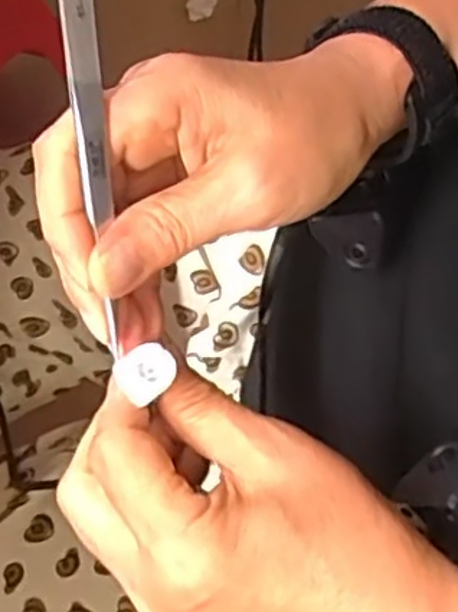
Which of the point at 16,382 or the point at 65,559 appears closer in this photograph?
the point at 65,559

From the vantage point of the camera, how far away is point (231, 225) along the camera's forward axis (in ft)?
0.850

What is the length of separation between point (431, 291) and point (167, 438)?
0.411ft

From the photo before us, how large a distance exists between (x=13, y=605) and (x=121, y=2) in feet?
3.458

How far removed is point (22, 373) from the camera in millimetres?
693

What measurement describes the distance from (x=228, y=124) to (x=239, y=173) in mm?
17

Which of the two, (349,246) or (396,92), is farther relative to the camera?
(349,246)

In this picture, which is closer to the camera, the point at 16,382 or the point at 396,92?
the point at 396,92

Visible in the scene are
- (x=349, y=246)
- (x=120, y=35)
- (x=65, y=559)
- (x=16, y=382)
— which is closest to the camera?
(x=349, y=246)

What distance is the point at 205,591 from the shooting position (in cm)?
24.4

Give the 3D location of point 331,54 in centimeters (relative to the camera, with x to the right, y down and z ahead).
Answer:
(3.7, -9.1, 29.4)

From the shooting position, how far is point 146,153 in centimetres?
26.0

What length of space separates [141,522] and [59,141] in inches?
4.44

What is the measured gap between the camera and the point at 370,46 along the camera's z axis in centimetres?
29.9

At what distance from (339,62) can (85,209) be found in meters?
0.106

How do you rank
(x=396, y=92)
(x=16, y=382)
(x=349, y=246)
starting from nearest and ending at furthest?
(x=396, y=92)
(x=349, y=246)
(x=16, y=382)

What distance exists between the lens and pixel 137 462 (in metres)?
0.259

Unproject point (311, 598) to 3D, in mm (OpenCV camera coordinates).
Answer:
(23, 81, 250)

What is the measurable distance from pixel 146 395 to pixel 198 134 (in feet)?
0.281

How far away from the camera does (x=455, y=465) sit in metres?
0.301

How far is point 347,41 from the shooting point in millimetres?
304

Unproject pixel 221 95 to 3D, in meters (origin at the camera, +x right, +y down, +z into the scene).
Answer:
(-0.002, -0.066, 0.255)

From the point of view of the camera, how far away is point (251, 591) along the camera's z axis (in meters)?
0.247
